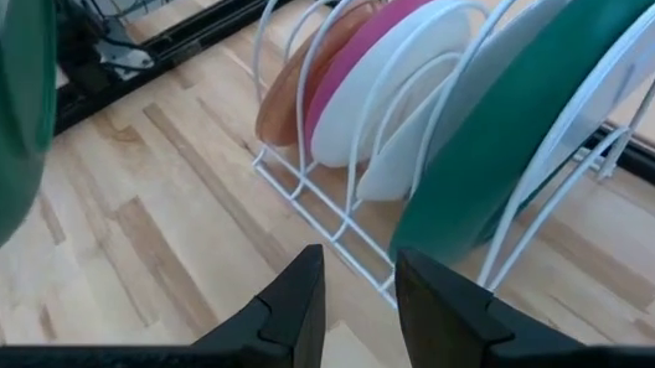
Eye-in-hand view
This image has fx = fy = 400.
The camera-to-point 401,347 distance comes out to 34 cm.
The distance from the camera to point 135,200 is 48 cm.
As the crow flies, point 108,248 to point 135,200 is 7 cm.
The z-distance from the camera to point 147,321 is 39 cm.
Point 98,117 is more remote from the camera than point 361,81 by 28 cm.
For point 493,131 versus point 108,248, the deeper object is point 108,248.
